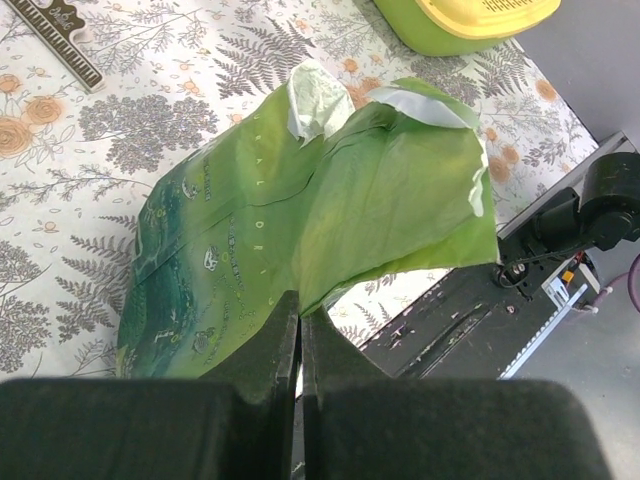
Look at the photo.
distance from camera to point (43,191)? About 0.363 metres.
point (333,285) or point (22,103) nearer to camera Point (333,285).
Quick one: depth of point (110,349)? About 0.341 metres.
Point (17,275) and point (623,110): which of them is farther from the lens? Point (623,110).
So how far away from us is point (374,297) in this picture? About 0.448 metres.
